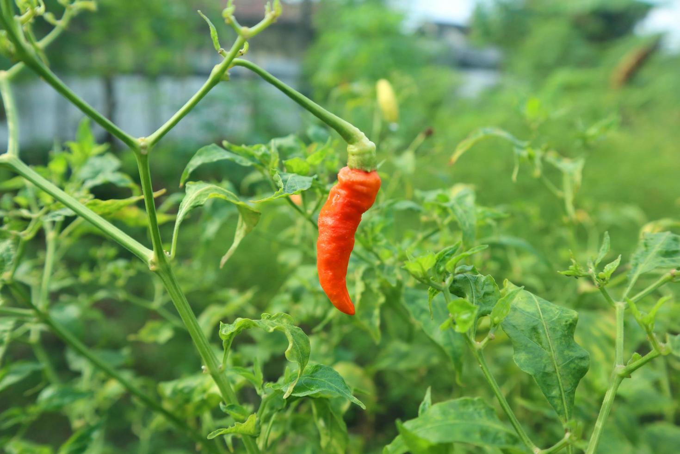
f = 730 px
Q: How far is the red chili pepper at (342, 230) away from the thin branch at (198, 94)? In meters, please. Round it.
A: I get 0.06 m.
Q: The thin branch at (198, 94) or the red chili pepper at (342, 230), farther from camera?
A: The red chili pepper lies farther out.
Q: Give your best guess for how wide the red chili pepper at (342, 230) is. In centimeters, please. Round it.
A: It's about 1 cm across.
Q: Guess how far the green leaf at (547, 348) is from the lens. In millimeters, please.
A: 200 mm from the camera.
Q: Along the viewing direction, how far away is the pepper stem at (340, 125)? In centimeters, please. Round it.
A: Around 21 cm.
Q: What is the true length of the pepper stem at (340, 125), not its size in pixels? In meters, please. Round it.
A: 0.05 m.
